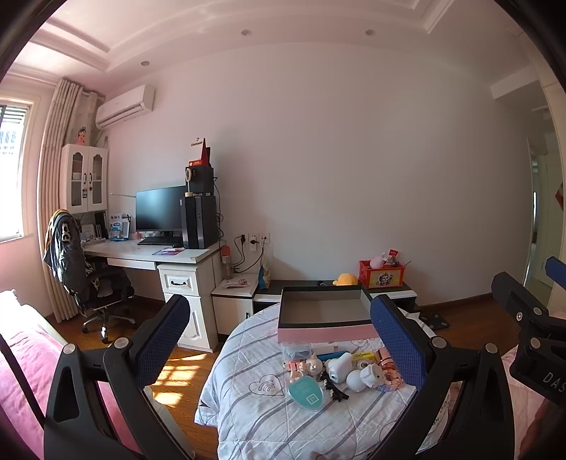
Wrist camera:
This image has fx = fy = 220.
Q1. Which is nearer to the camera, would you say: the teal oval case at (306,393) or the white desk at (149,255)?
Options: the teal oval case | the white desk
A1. the teal oval case

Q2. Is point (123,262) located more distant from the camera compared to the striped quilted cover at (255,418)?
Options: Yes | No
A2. Yes

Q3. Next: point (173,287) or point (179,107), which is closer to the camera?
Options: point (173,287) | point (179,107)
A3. point (173,287)

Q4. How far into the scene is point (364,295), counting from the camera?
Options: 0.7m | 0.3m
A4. 0.7m

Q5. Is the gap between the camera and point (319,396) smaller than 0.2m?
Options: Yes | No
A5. No

